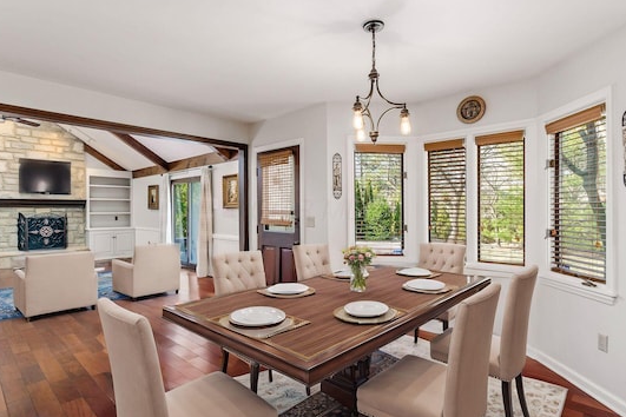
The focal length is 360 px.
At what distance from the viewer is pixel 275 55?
2906 millimetres

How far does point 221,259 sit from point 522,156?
9.77 feet

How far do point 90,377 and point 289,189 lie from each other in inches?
111

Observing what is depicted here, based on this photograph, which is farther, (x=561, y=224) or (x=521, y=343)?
(x=561, y=224)

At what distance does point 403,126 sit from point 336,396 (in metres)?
1.92

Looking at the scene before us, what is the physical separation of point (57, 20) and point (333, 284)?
2.58 metres

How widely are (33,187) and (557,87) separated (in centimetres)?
983

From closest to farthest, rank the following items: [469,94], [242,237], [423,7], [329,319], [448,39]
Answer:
1. [329,319]
2. [423,7]
3. [448,39]
4. [469,94]
5. [242,237]

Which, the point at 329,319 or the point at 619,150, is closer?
the point at 329,319

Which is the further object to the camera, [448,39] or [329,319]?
[448,39]

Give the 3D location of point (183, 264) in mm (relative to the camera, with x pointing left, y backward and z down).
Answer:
(2933, -8018, 1266)

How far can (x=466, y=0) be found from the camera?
2.15 m

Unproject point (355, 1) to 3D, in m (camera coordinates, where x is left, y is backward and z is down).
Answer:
(-0.25, -2.14, -1.23)

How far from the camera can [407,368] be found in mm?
1932

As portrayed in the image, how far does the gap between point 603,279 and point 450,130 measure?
6.42ft

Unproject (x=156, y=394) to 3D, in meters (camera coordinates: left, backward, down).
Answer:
(0.54, -1.22, 0.64)

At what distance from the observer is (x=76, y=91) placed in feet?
11.7

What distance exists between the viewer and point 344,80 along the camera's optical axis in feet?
11.5

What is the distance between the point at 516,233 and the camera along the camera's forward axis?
11.7ft

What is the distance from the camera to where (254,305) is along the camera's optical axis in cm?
210

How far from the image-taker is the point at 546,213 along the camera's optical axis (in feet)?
10.8

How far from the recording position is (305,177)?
439 centimetres

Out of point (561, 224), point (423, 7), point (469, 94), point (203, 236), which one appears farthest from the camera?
point (203, 236)
